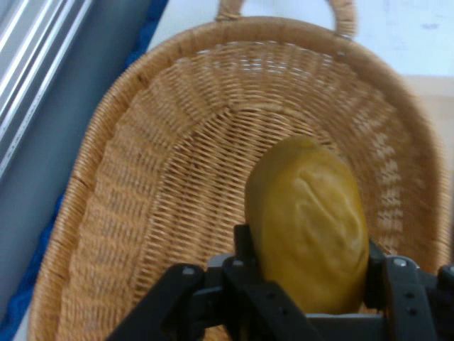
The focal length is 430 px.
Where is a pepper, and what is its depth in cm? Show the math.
Pixel: (312, 224)
Edges: (253, 241), (364, 214)
Span in pixels = sqrt((364 - 253)^2 + (241 - 214)^2) = 114 px
Actual span: about 4.0 cm
Distance from the camera = focal length * actual span / span in pixels = 430 * 4.0 / 114 = 15.1 cm
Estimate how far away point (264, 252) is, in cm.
14.5
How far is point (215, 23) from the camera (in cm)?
36.4
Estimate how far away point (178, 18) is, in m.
0.461
